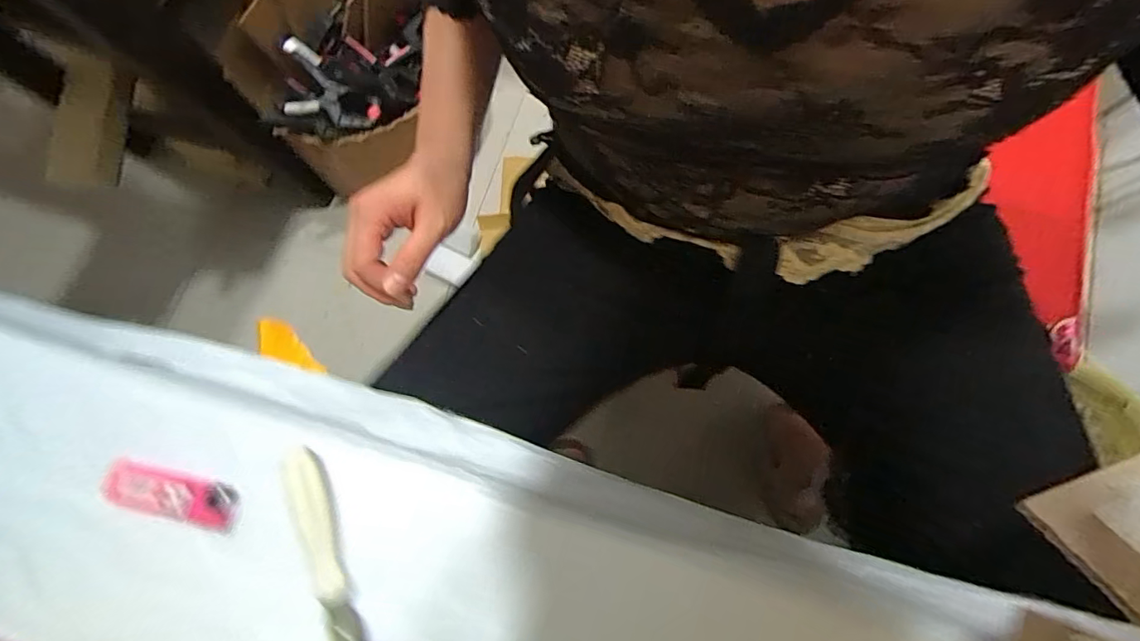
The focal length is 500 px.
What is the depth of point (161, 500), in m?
0.270
